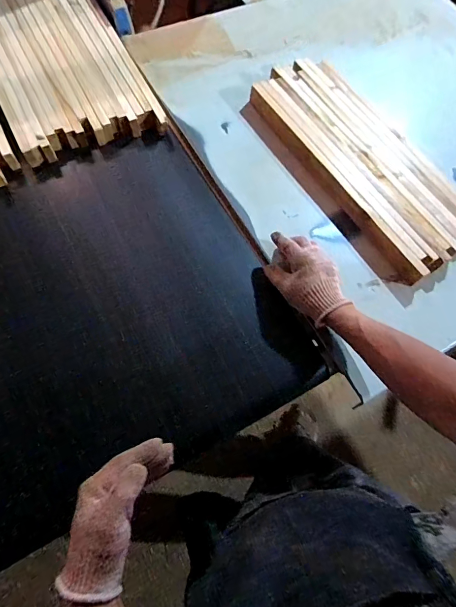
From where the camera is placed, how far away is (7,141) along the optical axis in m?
0.680

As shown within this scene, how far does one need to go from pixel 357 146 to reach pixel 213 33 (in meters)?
0.465

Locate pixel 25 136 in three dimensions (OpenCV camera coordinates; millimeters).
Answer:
(-368, -304, 679)

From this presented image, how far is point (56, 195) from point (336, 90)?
589mm

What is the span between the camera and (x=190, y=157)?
73.3 centimetres

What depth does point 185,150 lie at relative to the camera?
2.417 feet

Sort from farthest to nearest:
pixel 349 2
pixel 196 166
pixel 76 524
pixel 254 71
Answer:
pixel 349 2 > pixel 254 71 > pixel 196 166 > pixel 76 524

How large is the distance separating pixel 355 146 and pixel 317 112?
106 millimetres

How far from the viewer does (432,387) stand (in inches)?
17.10

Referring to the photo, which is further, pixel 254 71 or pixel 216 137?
pixel 254 71

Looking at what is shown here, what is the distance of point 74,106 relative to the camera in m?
0.713

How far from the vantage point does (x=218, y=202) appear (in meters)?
0.701

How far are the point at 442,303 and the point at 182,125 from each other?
1.941 feet

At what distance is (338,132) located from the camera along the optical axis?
71.2 centimetres

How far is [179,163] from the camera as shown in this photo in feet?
2.413

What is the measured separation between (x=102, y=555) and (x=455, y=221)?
711 mm

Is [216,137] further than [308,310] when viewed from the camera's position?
Yes

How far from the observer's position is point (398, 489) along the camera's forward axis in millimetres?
1366

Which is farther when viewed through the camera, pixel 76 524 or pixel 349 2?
pixel 349 2

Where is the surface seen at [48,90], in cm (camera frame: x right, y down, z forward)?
(-34.8, -41.4, 72.6)

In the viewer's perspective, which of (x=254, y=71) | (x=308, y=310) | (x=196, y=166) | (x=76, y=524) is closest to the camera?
(x=76, y=524)

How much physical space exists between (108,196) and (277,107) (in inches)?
14.54

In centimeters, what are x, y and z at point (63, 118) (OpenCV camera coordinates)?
(-30.8, -34.7, 70.2)
